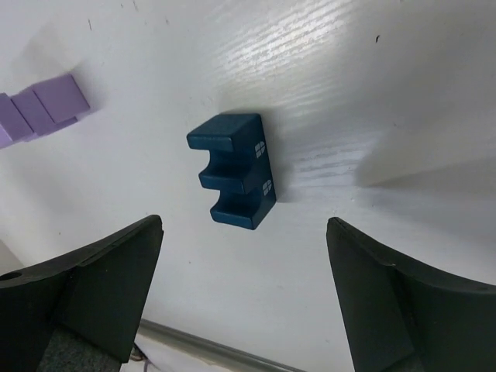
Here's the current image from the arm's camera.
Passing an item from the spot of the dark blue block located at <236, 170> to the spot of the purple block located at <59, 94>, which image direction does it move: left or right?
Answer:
left
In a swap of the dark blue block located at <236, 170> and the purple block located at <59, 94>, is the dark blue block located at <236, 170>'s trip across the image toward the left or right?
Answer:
left
